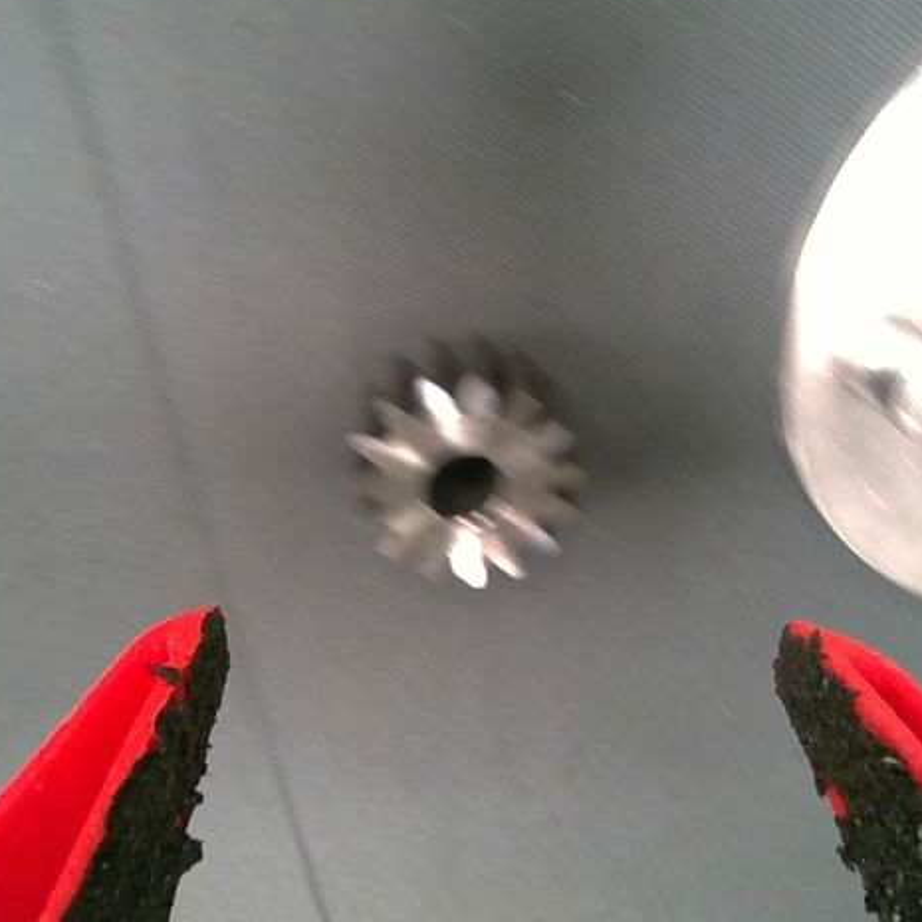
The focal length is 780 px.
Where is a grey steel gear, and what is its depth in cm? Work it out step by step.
Position in the image: (470, 476)
Endpoints: (441, 371), (496, 568)
Size in the image = √((496 − 441)² + (568 − 371)²) = 205 px
Physical size ≈ 4.1 cm
Depth = focal length × physical size / size in the image = 780 × 4.1 / 205 = 15.6 cm
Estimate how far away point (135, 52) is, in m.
0.132
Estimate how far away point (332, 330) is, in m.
0.154
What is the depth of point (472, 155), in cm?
14.0
